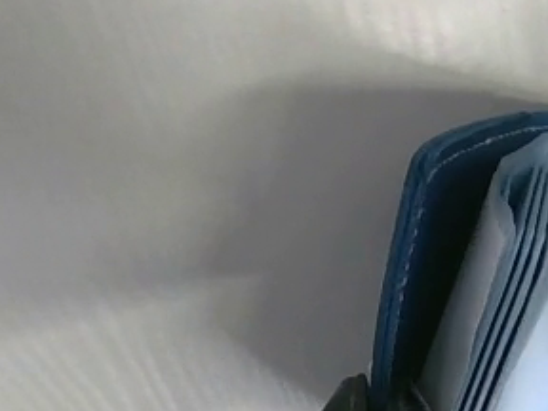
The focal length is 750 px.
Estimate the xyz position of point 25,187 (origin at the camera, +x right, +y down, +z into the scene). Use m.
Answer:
(-0.046, -0.003, 0.149)

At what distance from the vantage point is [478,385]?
0.17 m

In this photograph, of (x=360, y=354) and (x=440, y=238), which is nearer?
(x=440, y=238)

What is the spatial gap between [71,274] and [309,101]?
0.197 ft

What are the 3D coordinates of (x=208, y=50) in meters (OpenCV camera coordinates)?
(-0.012, -0.028, 0.145)

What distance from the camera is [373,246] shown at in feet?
0.57

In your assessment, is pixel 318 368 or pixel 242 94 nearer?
pixel 242 94

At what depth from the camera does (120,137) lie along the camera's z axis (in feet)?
0.49

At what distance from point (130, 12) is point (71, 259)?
51mm

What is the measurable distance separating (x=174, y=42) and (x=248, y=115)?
20 mm

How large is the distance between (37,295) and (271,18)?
0.07 m

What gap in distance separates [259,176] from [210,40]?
2.9 cm

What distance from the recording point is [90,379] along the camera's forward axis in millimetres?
172

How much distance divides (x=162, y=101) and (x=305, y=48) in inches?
1.14

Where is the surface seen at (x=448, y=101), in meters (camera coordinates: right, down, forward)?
(0.038, -0.022, 0.161)

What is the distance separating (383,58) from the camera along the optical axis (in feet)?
0.50

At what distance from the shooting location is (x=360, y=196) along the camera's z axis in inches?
6.57

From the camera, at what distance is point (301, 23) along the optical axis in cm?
14.7

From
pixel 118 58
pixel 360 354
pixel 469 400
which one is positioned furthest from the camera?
pixel 360 354

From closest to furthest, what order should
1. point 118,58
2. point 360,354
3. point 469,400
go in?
point 118,58, point 469,400, point 360,354

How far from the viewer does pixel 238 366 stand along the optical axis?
180 millimetres

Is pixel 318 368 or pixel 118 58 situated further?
pixel 318 368

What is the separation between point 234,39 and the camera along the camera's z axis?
0.477ft
